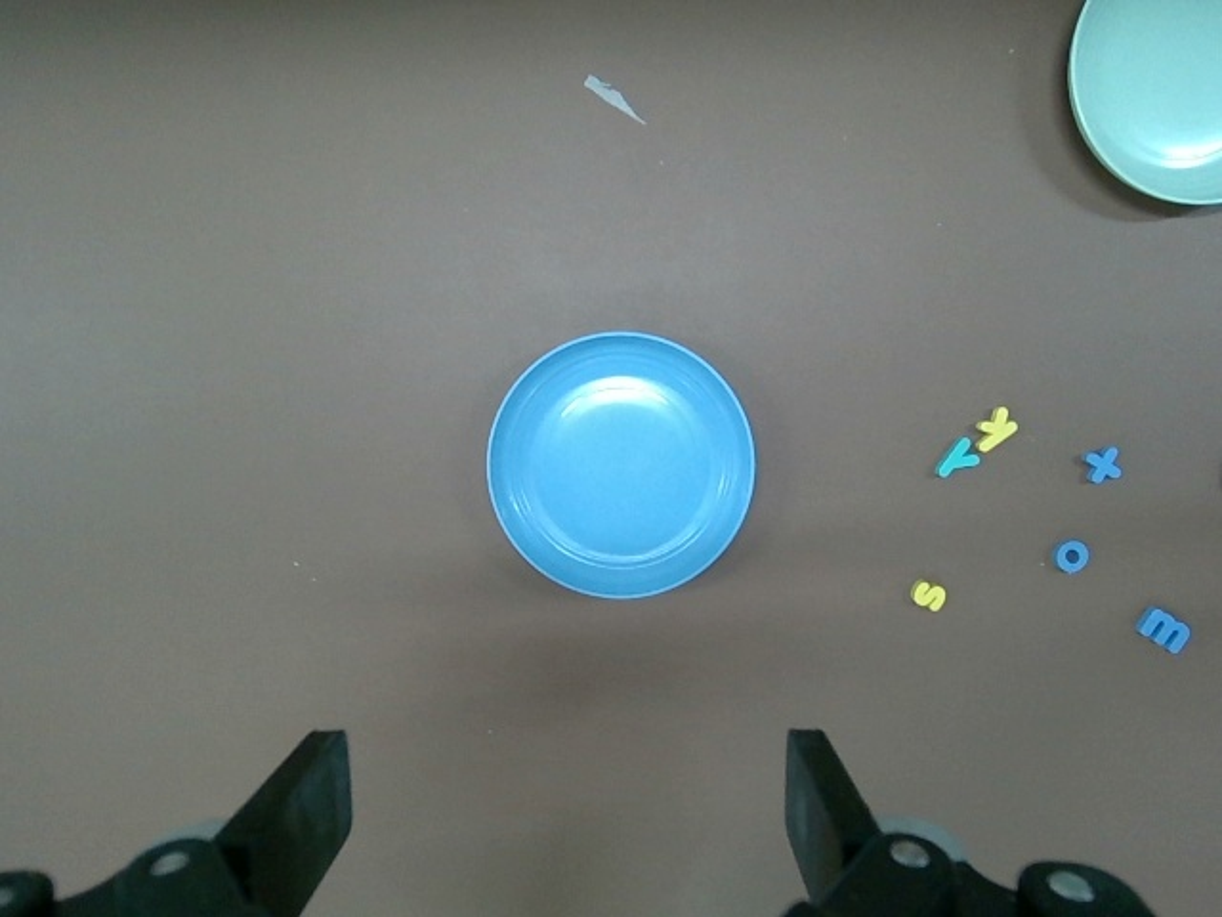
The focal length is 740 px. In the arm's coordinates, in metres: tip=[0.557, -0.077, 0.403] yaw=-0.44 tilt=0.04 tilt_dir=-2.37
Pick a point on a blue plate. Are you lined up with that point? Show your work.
Blue plate: pixel (621, 449)
Spot straight below the gripper: (611, 482)
Error right in the image ≈ 0.008 m
Error up in the image ≈ 0.024 m
Image right, in the arm's axes = (cos(yaw), sin(yaw)) = (cos(-0.44), sin(-0.44)) = (0.905, -0.426)
Image up, in the arm's axes = (-sin(yaw), cos(yaw)) = (0.426, 0.905)
Move = error right × image right + error up × image up = 0.008 × (0.905, -0.426) + 0.024 × (0.426, 0.905) = (0.017, 0.018) m
Target = tip + move = (0.557, -0.077) + (0.017, 0.018) = (0.574, -0.059) m
Length of the move = √(0.017² + 0.018²) = 0.025 m
Lined up (within 0.02 m)? 0.025 ≥ 0.02, so no
